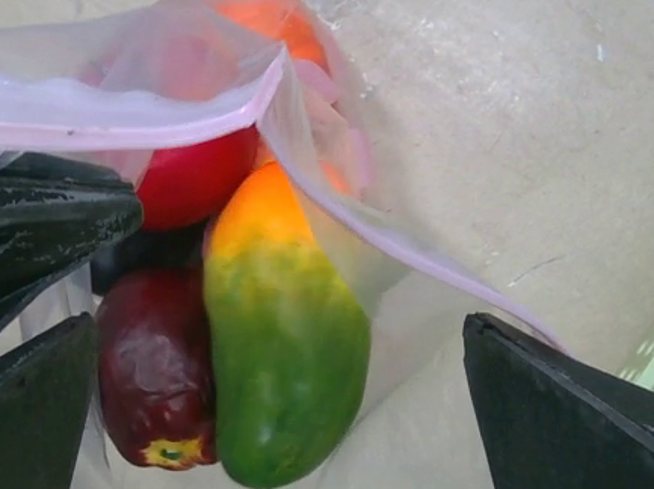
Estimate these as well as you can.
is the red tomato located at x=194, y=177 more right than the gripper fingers Nope
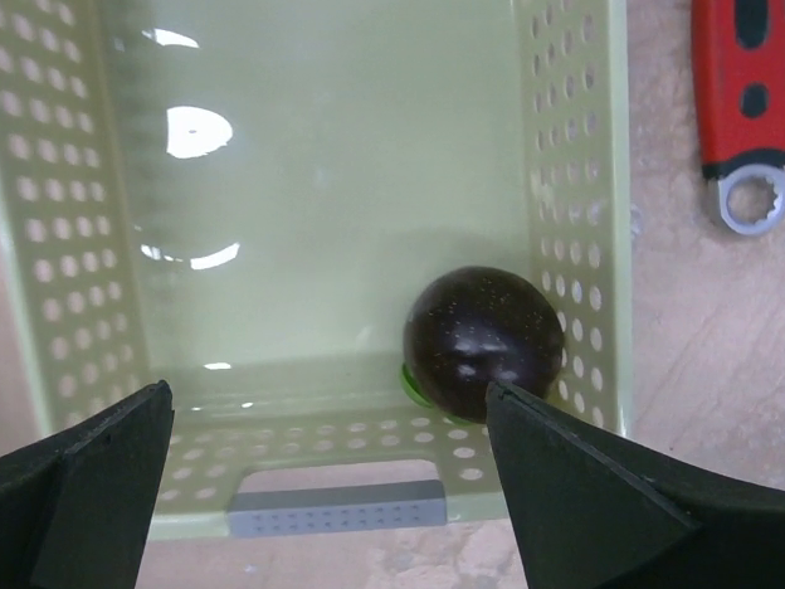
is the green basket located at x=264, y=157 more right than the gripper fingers Nope
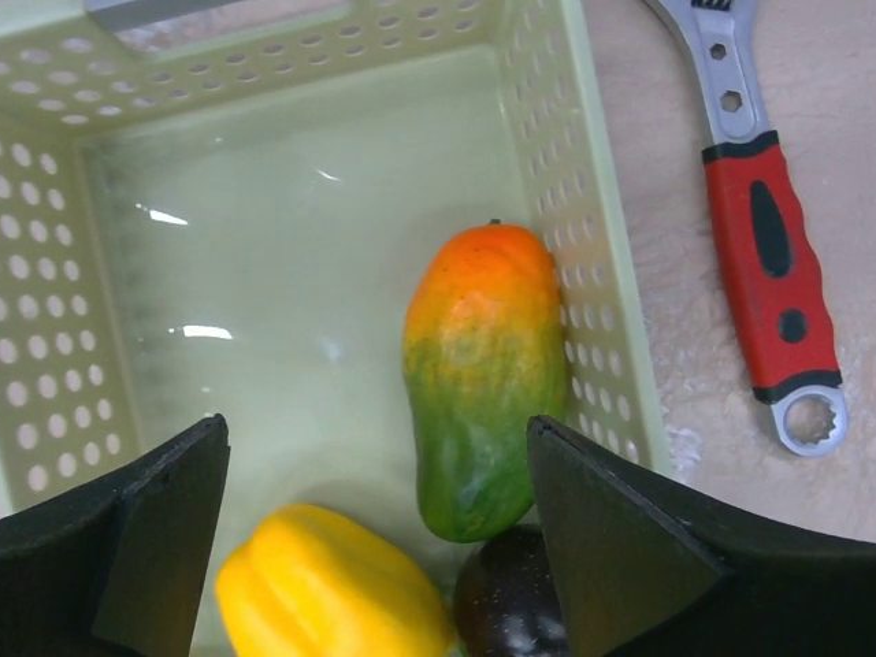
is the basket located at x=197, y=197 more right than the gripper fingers Nope
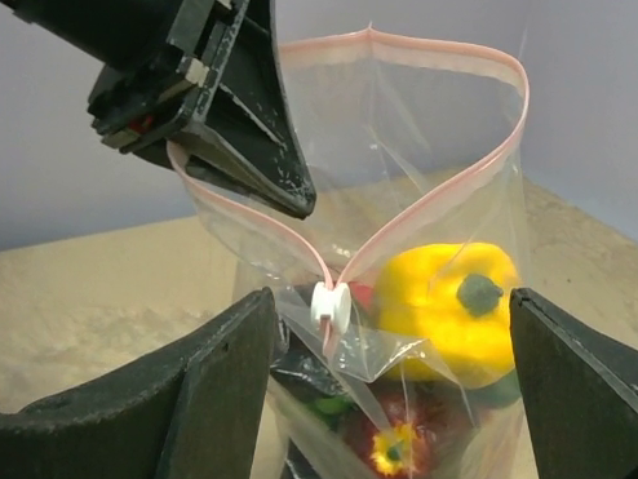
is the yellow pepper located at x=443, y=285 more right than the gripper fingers Yep
